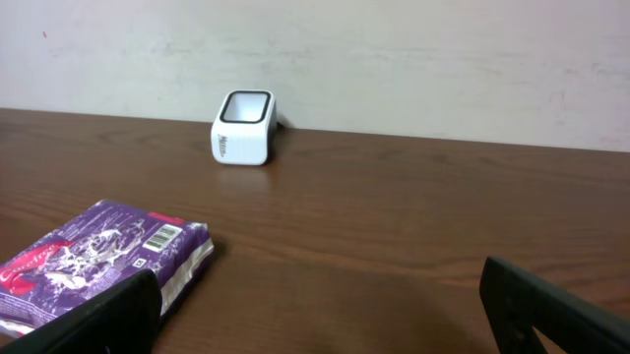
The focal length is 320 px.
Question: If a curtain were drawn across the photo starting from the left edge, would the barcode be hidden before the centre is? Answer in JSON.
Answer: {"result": "yes"}

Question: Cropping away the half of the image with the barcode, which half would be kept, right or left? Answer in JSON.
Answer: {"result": "right"}

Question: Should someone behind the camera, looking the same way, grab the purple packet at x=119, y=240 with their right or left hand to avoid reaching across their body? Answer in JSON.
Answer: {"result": "left"}

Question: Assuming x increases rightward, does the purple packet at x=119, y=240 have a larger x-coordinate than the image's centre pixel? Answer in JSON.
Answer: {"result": "no"}

